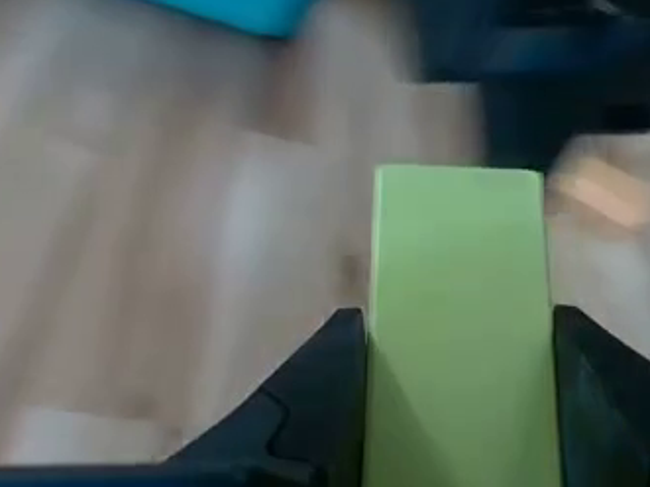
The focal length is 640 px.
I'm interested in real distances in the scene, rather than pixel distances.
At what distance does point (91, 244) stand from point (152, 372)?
5.2 centimetres

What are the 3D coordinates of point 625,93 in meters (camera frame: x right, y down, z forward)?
(0.083, -0.041, 0.167)

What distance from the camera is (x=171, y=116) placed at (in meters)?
0.28

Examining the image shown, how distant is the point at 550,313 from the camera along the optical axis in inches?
3.76

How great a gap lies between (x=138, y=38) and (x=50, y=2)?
0.04 m

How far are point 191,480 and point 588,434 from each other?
0.06 metres

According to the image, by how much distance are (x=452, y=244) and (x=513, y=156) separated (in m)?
0.06

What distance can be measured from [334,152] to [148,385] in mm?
144

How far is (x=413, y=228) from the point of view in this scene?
103 millimetres

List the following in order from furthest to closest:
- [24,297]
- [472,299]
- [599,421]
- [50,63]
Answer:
1. [50,63]
2. [24,297]
3. [472,299]
4. [599,421]

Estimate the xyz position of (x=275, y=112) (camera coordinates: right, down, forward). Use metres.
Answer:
(-0.022, -0.061, 0.301)

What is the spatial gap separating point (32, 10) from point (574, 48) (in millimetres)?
240

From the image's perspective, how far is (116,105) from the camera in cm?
26.9

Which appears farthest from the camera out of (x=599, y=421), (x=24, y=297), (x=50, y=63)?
(x=50, y=63)

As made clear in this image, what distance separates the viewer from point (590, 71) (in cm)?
15.5

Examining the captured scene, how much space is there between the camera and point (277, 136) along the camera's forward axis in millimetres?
290

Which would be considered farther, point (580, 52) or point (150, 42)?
point (150, 42)

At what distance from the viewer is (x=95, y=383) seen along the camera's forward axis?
0.19 metres

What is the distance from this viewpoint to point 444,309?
9.7 centimetres

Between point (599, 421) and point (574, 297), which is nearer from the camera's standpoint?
point (599, 421)

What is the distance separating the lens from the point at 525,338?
0.307 ft

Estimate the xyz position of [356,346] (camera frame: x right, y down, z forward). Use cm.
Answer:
(0.5, 1.5, 9.0)

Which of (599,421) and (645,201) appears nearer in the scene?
(599,421)
